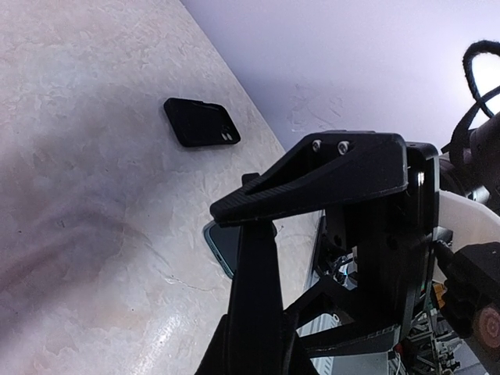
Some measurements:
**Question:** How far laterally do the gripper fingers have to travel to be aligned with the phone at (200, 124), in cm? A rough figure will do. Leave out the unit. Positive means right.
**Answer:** -7

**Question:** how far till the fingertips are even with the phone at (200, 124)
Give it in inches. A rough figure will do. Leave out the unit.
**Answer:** 13

